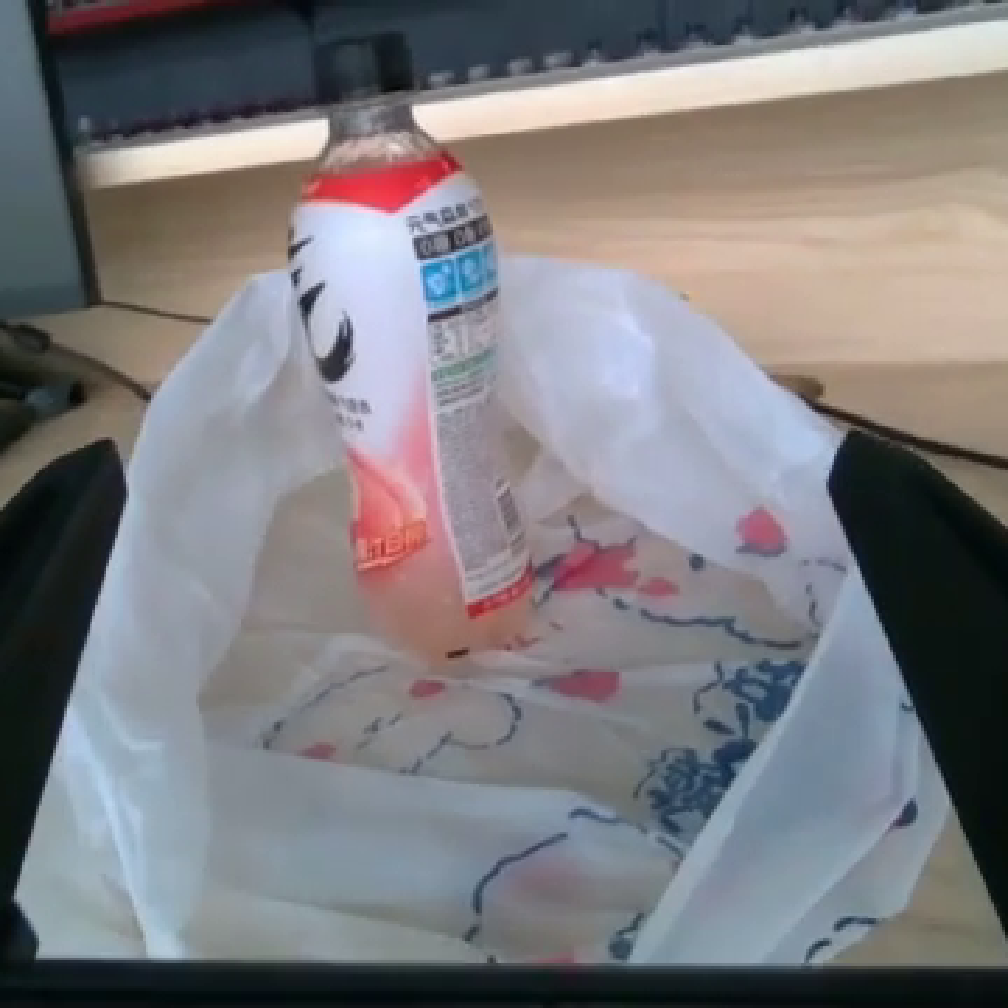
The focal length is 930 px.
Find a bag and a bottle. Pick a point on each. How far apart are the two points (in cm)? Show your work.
Bag: pixel (653, 796), depth ~ 26.2 cm
Bottle: pixel (393, 239), depth ~ 26.0 cm
Offset across the image ~ 17.4 cm
Depth offset = 26.2 - 26.0 = 0.2 cm
Total distance = sqrt(offset across the image**2 + depth offset**2) = sqrt(17.4**2 + 0.2**2) = 17.4 cm
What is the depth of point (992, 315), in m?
0.473
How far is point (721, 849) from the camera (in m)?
0.209
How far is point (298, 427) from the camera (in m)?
0.391
